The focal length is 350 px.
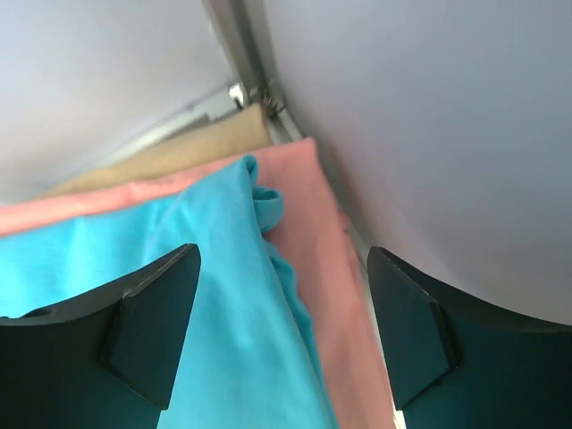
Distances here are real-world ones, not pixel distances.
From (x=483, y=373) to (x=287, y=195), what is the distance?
0.153 m

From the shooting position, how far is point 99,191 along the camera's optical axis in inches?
8.62

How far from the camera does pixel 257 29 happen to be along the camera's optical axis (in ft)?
0.685

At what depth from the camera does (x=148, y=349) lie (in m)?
0.101

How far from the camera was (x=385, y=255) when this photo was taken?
0.443 feet

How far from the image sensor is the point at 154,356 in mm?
105

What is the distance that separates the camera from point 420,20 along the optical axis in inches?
3.09

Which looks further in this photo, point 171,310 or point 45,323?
point 171,310

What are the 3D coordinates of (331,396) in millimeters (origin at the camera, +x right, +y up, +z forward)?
(24, -101, 192)

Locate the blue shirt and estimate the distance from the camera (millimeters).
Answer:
[234, 308], 164 millimeters

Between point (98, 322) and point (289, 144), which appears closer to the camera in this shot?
point (98, 322)

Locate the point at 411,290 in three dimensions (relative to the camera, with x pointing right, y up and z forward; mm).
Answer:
(36, -22, 101)

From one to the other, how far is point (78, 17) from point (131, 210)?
3.97 inches

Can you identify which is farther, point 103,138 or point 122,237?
point 103,138

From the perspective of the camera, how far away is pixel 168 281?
0.380 ft

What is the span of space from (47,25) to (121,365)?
0.167 m

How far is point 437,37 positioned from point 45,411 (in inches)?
4.27

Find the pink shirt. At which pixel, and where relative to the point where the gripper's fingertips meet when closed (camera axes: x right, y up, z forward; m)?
(340, 295), offset (0.034, -0.029, 0.055)

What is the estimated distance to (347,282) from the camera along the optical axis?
205 millimetres
